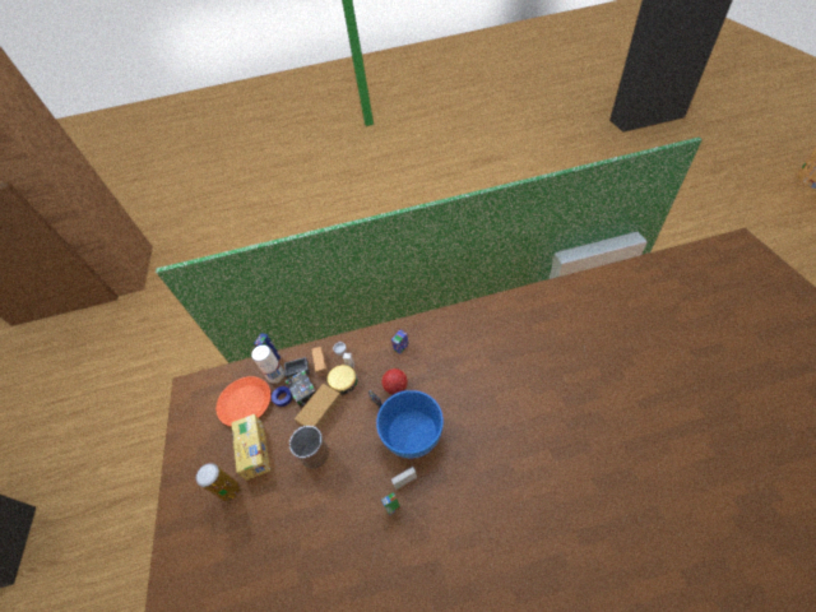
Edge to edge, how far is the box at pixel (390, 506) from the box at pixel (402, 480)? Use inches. 1.2
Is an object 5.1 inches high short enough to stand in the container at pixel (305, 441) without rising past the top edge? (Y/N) N
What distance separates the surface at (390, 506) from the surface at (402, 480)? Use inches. 2.7
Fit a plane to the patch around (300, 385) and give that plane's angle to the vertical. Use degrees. 90
